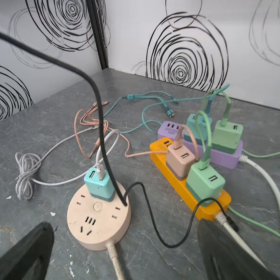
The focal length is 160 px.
[request] What's the forward offset of the round socket at (90,233) from the fingertips along the tool axis?
(A) 5.6 centimeters
(B) 16.6 centimeters
(C) 11.6 centimeters
(D) 8.1 centimeters
[reply] D
[request] Identify whether the end effector should move up or down in the wrist image to point at the round socket at (90,233).
(A) down
(B) up
[reply] A
[request] Determine the left-right offset of the round socket at (90,233) from the fingertips.
(A) 4.7 centimeters left
(B) 4.7 centimeters right
[reply] A
